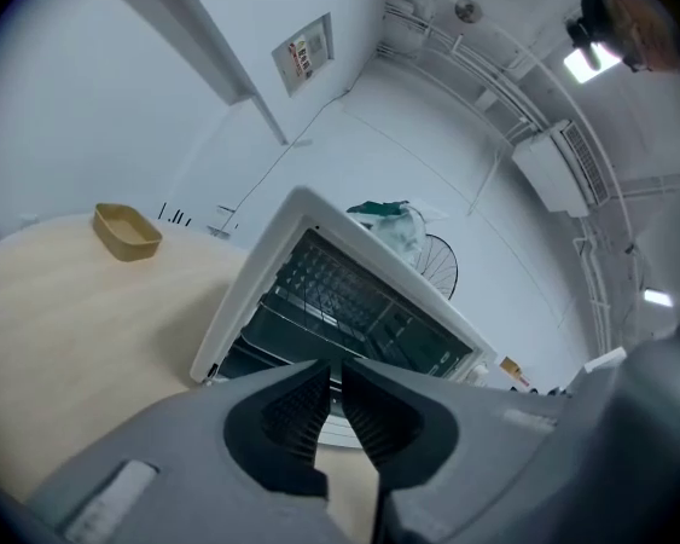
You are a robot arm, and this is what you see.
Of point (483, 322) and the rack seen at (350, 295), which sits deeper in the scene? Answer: point (483, 322)
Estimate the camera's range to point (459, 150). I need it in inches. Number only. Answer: 58.4
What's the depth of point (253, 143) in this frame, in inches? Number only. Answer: 45.5
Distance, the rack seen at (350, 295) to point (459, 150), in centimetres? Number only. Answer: 206.6
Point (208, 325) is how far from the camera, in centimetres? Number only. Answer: 27.3
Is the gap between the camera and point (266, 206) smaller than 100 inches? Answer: Yep
